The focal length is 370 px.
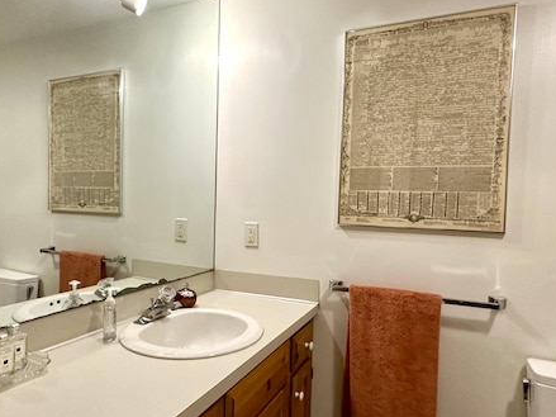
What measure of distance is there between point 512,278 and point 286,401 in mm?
940

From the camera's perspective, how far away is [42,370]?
935 millimetres

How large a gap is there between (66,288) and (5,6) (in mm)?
876

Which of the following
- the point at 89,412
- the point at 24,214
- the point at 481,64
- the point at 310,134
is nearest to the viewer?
the point at 89,412

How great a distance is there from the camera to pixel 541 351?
1326 mm

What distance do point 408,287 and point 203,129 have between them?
1193 mm

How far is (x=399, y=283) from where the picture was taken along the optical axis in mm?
1501

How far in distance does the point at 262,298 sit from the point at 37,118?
1.13 metres

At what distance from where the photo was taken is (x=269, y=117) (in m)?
1.72

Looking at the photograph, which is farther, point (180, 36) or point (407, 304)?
point (180, 36)

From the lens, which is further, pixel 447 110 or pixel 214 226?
pixel 214 226

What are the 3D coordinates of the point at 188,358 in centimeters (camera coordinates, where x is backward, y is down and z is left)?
(-104, 43, 26)

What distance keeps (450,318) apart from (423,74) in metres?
0.96

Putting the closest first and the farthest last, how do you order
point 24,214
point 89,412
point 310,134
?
point 89,412 → point 24,214 → point 310,134

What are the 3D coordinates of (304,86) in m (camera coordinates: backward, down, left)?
(-1.65, -0.54, -0.12)

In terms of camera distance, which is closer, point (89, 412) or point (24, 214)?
point (89, 412)

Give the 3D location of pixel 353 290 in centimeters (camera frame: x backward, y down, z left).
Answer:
(-148, 33, -30)

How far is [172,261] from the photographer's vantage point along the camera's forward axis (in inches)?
67.3

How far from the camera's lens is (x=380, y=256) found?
5.02 ft

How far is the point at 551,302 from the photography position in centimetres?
132

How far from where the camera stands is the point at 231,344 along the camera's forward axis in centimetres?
113

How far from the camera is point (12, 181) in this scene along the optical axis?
1091 millimetres

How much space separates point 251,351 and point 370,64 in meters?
1.20
